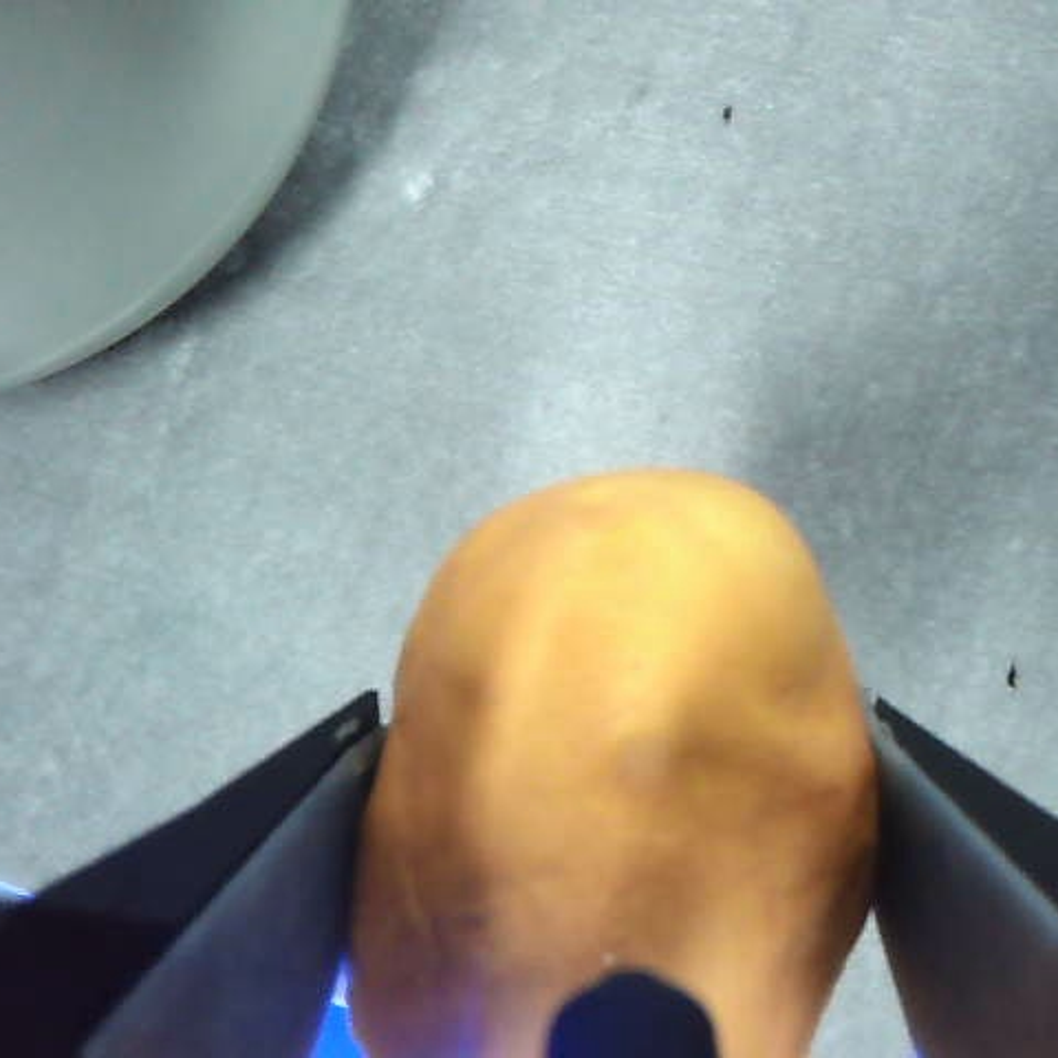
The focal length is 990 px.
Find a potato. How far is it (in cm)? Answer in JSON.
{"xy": [622, 772], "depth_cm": 9.0}
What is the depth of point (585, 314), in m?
0.271
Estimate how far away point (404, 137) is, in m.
0.279
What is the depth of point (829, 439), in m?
0.263
